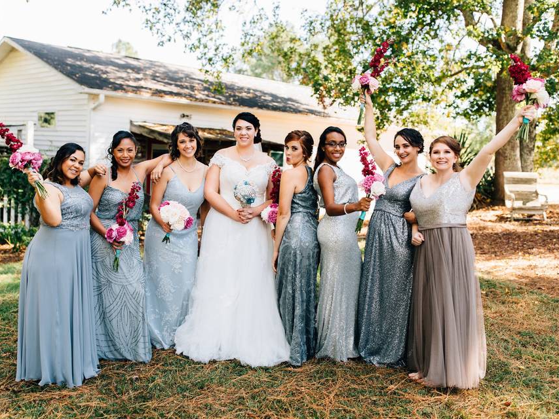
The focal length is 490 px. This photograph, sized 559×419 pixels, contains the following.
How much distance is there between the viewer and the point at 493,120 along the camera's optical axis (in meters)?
66.2

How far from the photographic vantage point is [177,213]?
4.92 m

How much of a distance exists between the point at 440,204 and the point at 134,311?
10.0ft

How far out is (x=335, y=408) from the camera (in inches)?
158

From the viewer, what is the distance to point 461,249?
435cm

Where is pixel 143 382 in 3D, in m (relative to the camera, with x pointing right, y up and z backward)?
(-1.21, -1.55, -4.39)

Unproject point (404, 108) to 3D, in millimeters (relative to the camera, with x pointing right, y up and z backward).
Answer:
(3202, 2605, -12758)

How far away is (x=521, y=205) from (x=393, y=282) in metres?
12.1

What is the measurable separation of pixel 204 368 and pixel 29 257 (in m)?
1.87

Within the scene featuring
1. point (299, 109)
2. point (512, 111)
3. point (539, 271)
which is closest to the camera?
point (539, 271)

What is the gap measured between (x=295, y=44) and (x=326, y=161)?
1129cm

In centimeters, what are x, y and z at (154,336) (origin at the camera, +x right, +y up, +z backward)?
(-132, -134, -519)

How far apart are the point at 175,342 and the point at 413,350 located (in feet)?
7.80

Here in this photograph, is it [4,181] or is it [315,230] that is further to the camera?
[4,181]

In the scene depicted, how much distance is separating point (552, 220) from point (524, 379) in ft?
38.8

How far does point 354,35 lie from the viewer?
43.5 ft

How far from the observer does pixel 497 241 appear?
486 inches

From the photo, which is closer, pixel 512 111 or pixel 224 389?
pixel 224 389

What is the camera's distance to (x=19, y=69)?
54.0 feet

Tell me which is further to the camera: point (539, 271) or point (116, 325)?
point (539, 271)

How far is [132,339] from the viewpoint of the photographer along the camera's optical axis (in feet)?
15.9

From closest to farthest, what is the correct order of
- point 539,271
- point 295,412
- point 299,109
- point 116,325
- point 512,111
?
point 295,412
point 116,325
point 539,271
point 512,111
point 299,109

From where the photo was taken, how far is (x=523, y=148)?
17.0 m
